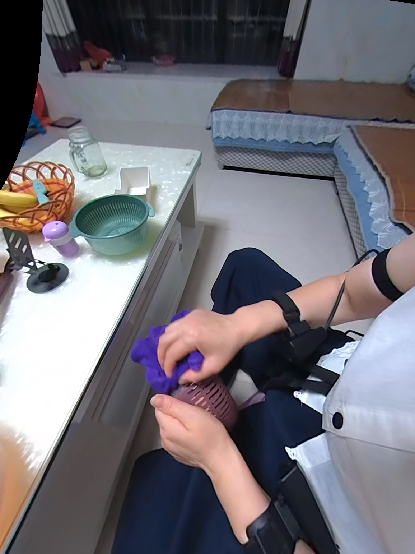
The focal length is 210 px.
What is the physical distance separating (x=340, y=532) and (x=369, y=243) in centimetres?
79.0

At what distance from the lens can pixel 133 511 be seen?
1.195 feet

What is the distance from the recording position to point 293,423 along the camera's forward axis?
12.78 inches

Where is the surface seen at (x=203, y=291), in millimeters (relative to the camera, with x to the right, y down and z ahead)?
(-26, 82, 1218)

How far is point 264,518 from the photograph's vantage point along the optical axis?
21.8 centimetres

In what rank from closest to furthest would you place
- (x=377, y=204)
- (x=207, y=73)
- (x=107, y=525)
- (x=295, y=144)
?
(x=107, y=525)
(x=377, y=204)
(x=295, y=144)
(x=207, y=73)

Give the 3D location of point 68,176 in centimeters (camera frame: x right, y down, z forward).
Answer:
(-39.7, -28.5, 60.2)

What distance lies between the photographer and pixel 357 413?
0.664 ft

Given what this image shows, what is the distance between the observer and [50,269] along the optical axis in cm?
45.7

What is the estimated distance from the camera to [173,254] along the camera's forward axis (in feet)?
2.607

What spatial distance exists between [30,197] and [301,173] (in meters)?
1.590

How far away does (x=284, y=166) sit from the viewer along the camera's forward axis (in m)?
1.501

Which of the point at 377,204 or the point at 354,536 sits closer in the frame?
the point at 354,536

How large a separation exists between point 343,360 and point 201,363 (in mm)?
226

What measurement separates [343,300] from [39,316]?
55.0cm

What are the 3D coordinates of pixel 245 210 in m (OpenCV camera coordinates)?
(0.291, -0.507, 1.609)

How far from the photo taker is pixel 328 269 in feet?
3.878

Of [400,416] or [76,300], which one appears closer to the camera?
[400,416]

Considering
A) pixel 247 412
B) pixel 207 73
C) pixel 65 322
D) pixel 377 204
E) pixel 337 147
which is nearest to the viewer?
pixel 65 322

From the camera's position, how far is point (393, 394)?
0.611ft

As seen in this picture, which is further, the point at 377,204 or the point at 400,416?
the point at 377,204

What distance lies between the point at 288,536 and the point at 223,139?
1.731 metres

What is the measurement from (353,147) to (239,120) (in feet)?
2.348
